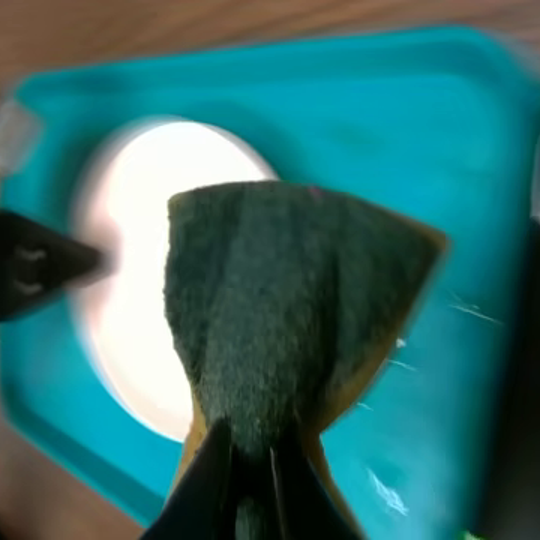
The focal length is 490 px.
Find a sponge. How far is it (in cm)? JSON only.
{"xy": [299, 264], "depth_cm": 9.4}
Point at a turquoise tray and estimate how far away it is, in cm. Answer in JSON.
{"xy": [395, 117], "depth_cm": 21.6}
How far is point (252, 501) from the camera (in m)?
0.076
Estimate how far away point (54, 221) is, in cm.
37.9
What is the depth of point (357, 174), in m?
0.229
